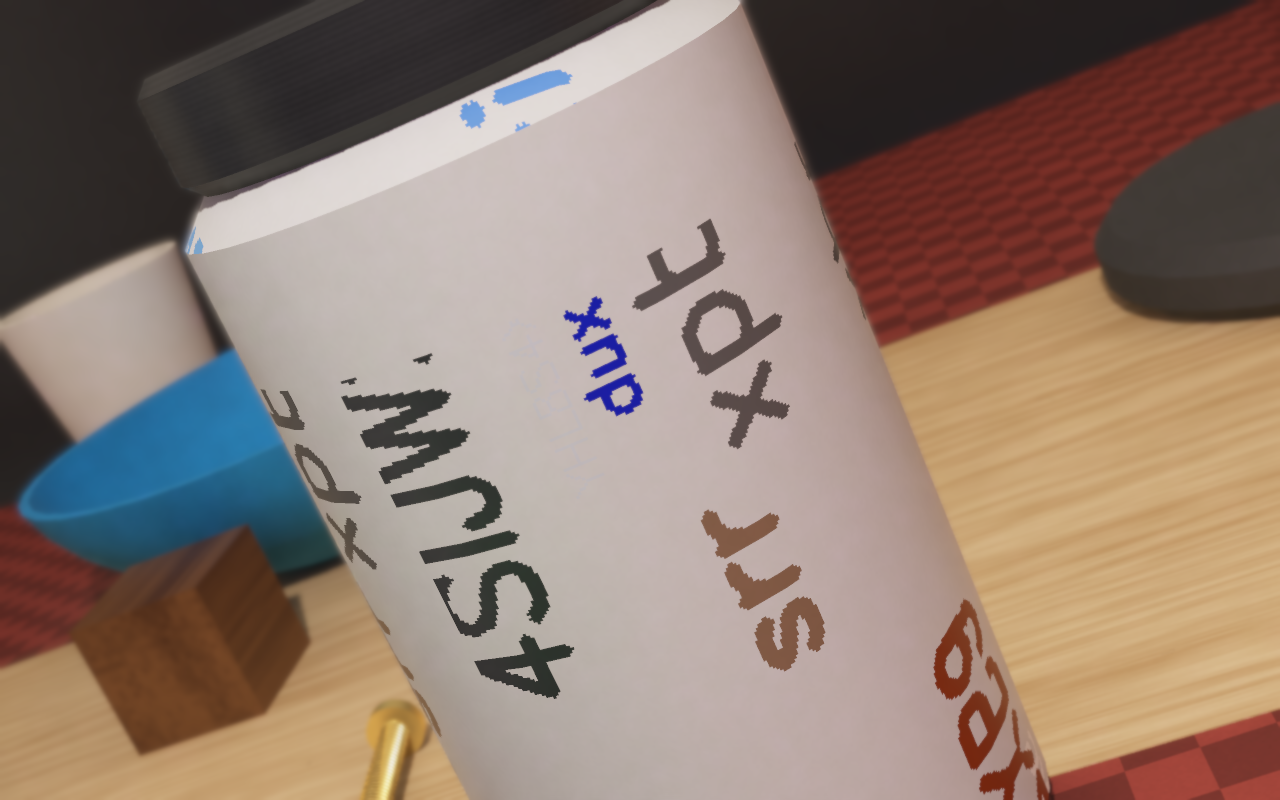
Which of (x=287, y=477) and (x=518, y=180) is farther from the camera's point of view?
(x=287, y=477)

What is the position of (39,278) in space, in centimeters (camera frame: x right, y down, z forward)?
(-29.9, -6.0, 84.5)

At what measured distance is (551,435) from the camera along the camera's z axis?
0.183 m

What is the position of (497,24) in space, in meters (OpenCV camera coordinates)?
(-0.015, -0.039, 0.175)

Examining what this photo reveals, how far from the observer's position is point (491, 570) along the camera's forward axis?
0.624ft

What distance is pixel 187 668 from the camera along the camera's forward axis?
15.22 inches

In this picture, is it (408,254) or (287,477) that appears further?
(287,477)

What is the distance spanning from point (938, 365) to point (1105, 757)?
187 millimetres

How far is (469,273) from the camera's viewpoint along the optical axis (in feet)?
0.583

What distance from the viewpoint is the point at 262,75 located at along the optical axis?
0.579 ft

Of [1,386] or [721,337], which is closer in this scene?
[721,337]

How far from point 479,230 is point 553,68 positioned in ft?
0.063

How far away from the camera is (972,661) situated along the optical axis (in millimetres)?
213

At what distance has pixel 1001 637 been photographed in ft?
0.927

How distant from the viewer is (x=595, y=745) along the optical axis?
19.6 centimetres

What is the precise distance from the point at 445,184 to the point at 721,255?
0.032m

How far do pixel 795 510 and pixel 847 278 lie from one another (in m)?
0.033

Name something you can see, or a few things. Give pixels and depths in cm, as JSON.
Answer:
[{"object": "block", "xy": [192, 641], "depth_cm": 38.4}]
